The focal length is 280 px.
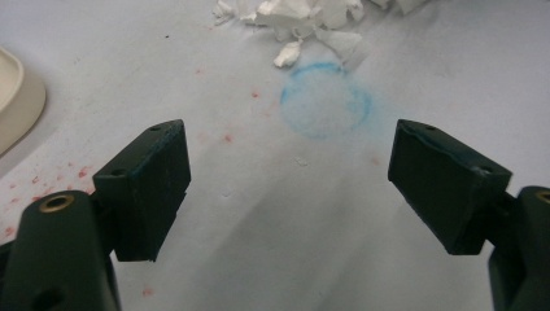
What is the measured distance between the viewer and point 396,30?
0.160 metres

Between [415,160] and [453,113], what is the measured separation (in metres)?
0.061

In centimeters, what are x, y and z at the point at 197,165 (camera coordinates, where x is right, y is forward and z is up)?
(-3.8, 13.7, -0.5)

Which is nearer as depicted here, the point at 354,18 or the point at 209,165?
the point at 209,165

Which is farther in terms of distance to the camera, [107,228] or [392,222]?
[392,222]

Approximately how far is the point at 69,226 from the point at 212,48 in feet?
0.459

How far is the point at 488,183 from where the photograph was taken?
68mm

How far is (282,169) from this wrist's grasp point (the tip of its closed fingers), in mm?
24

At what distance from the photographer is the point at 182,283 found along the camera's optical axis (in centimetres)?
11.2

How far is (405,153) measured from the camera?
0.093 meters

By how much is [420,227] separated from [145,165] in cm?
10.1

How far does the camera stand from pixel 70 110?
0.167 metres

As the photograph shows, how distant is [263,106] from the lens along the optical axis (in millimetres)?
148

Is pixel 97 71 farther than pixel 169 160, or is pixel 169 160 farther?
pixel 97 71

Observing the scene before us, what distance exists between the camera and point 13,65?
177 mm

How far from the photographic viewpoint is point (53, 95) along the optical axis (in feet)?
0.574

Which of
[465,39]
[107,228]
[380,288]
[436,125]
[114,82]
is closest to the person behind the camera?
[107,228]

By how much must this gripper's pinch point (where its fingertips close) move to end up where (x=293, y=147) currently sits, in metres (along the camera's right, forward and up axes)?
(0.004, 0.026, -0.001)

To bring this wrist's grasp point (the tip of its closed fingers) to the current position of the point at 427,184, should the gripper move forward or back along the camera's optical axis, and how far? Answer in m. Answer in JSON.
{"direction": "back", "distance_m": 0.023}

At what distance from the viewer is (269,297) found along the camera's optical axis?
105mm

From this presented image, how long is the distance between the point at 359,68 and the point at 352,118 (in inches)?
1.31

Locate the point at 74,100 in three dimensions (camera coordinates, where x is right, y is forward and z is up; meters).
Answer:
(-0.122, 0.170, 0.034)

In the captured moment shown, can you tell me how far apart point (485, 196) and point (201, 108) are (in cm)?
13.0

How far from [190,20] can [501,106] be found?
0.616 feet

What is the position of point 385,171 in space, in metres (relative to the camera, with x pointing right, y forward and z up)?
(0.048, 0.122, -0.007)

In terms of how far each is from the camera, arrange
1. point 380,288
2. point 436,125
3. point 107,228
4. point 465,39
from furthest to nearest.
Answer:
1. point 465,39
2. point 436,125
3. point 380,288
4. point 107,228

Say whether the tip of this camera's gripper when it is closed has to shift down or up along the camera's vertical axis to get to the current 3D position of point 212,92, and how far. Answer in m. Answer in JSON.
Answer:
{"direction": "up", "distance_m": 0.031}
